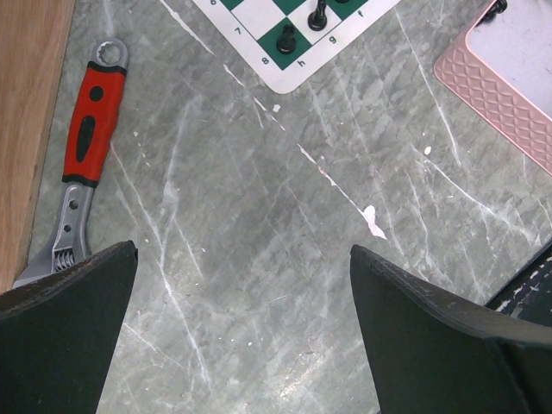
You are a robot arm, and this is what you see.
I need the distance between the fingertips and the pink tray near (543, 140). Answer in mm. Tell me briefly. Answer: roughly 306 mm
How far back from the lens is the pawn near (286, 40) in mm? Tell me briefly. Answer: I'd estimate 337 mm.
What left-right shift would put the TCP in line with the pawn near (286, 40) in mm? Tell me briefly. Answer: It comes to 31 mm right.
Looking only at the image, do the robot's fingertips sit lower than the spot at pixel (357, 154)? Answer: Yes.
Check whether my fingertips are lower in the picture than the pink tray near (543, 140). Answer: Yes.
